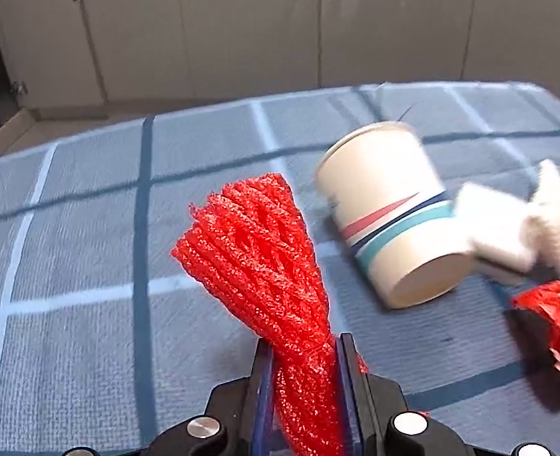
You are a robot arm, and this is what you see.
Question: I want to know how far the point at x=309, y=157 is from the camera.
Answer: 31.6cm.

Question: Find out if the point at x=443, y=409 is farther than 10cm from the camera
Answer: Yes.

Question: dist the point at x=321, y=223 to the point at x=305, y=271?
Answer: 13.4cm.

Question: Is the point at x=321, y=223 nearer the camera than the point at x=305, y=271, or is it the reverse?
Answer: The point at x=305, y=271.

Question: Is it the case that the point at x=264, y=279 lies farther from the camera than the point at x=355, y=304?
Answer: No.

Question: How far off is the point at x=532, y=362 from whoever took this picture?
Answer: 18.3cm.

Question: The point at x=443, y=409 to the point at x=355, y=304, how far?
Answer: 7.5cm.

